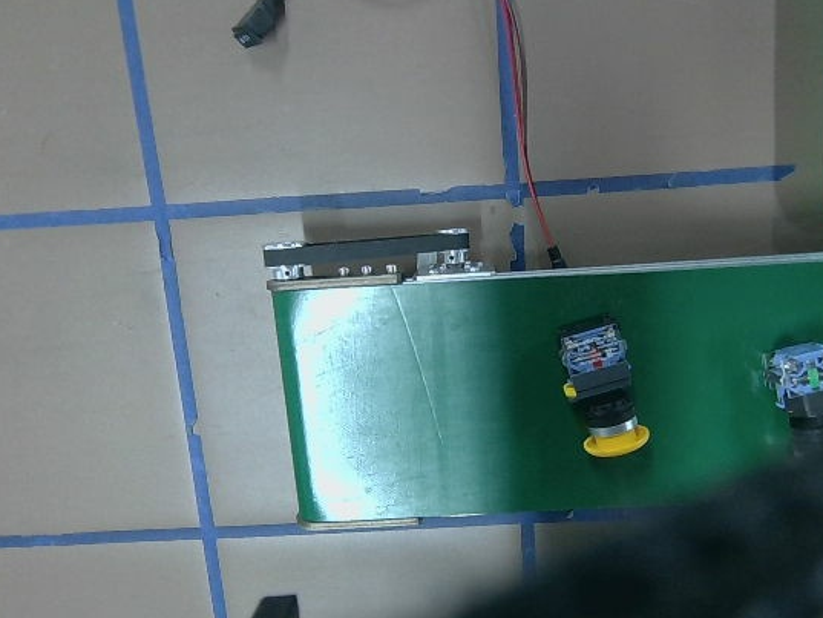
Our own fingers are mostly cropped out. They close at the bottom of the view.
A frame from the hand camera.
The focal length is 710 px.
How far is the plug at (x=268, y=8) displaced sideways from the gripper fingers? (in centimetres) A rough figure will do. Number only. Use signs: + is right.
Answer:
-13
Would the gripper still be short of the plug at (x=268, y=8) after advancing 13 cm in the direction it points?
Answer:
Yes.
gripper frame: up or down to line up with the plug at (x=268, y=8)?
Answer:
up
